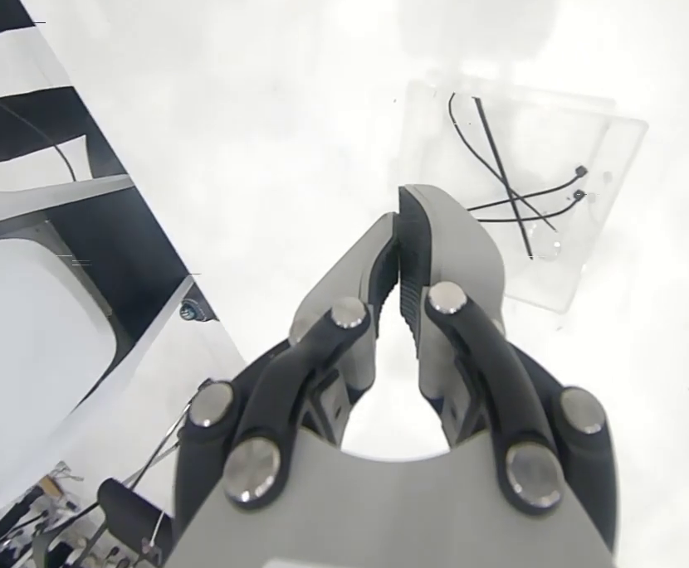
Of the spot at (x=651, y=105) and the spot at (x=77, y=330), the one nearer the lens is the spot at (x=651, y=105).
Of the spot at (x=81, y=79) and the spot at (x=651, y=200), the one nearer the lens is the spot at (x=651, y=200).
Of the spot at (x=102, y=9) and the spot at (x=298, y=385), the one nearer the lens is the spot at (x=298, y=385).
